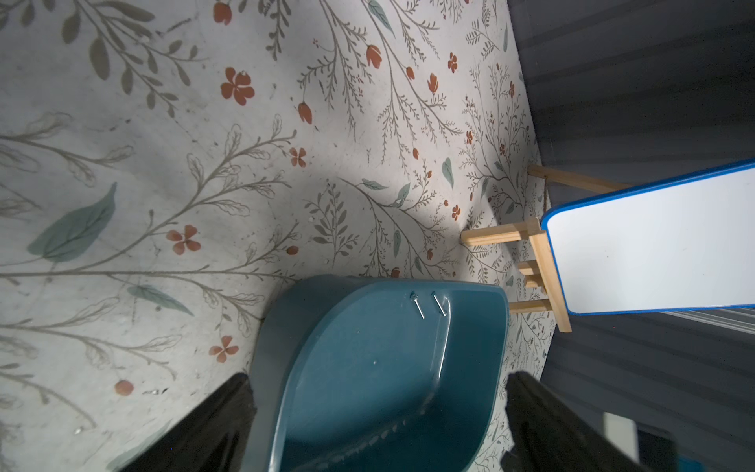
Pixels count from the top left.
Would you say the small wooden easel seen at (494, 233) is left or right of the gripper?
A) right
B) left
A) right
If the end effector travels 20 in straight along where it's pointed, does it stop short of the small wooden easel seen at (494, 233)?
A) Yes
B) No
B) No
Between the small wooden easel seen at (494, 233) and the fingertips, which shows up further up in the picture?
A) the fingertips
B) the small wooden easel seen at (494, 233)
B) the small wooden easel seen at (494, 233)
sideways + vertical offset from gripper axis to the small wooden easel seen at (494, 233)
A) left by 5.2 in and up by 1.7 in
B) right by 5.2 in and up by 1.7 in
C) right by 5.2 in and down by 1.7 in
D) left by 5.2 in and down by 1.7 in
C) right by 5.2 in and down by 1.7 in
